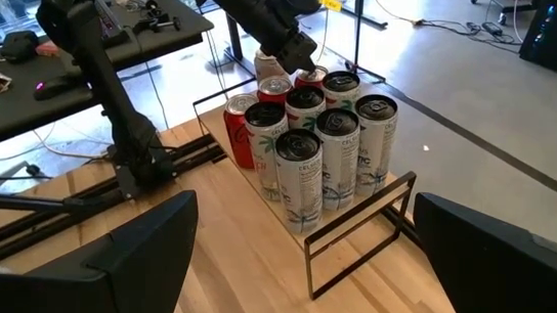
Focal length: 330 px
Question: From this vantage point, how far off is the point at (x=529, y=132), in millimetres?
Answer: It's roughly 1982 mm from the lens.

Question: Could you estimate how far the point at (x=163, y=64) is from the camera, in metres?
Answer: Estimated at 2.98 m.

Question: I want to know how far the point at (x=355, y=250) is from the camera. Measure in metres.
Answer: It's 0.62 m away.

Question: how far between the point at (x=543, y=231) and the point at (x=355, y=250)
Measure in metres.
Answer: That's roughly 1.42 m.

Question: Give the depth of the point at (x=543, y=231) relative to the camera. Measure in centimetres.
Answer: Approximately 152 cm.

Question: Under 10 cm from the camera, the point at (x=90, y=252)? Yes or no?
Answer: yes

